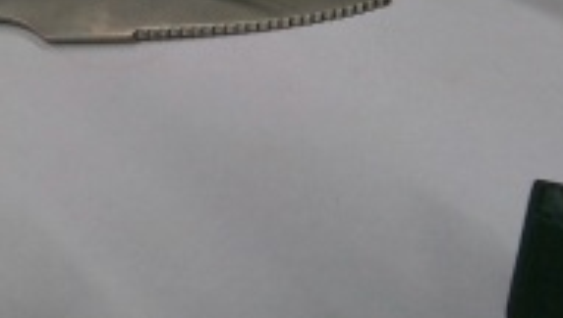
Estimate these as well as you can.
What's the z-distance of the steel knife located at x=28, y=13 from the camera? Round it. Answer: 18 centimetres
How far is pixel x=478, y=198 away from the steel knife located at x=28, y=13? Round it. Answer: 13 centimetres
Tell me the depth offset from pixel x=428, y=316 to pixel x=425, y=142. Round it. Answer: 3 centimetres
Pixel x=201, y=234 is how far from the camera? Round it. Answer: 14 centimetres
What's the camera's distance to pixel x=478, y=198? Round it. Answer: 15 centimetres
